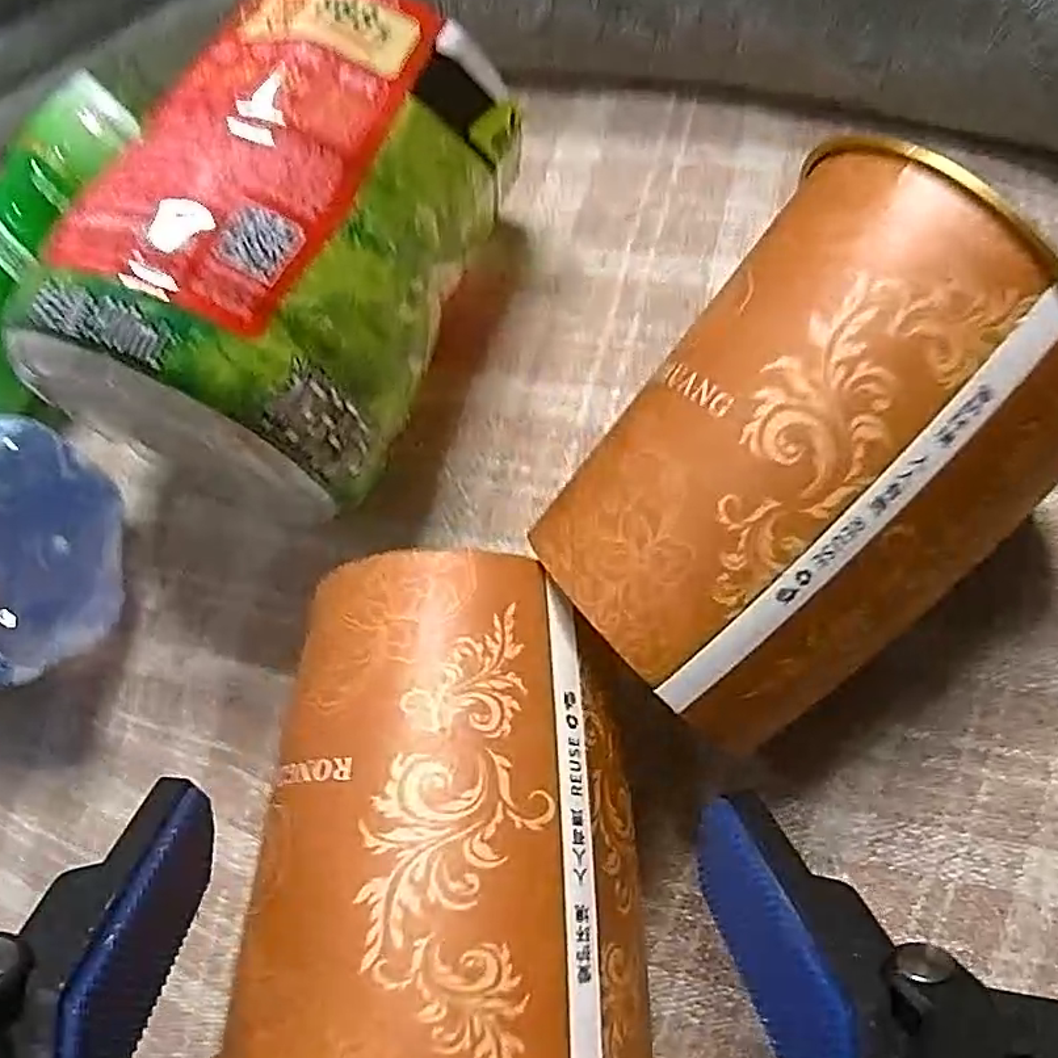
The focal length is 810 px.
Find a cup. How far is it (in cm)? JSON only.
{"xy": [445, 939], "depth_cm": 9.3}
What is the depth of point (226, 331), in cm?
11.7
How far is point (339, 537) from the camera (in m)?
0.184
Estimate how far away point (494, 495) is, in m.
0.174
